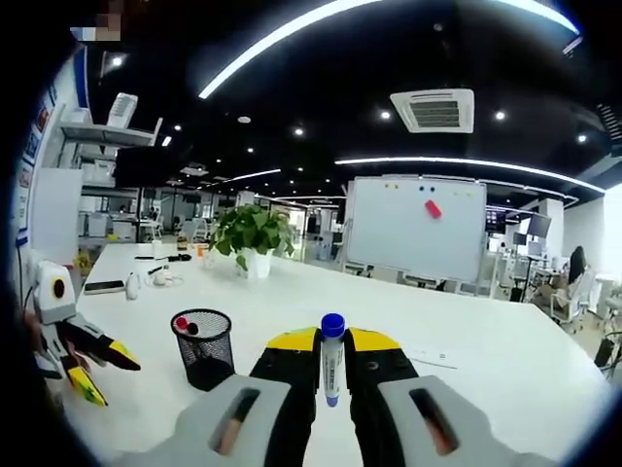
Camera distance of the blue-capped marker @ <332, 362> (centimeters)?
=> Estimated at 12.6 centimeters.
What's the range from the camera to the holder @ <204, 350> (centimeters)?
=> It's about 19.2 centimeters away.
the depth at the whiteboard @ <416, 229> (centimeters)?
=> Around 117.9 centimeters.
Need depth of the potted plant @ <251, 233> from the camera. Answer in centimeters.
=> About 71.0 centimeters.
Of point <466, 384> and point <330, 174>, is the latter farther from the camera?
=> yes
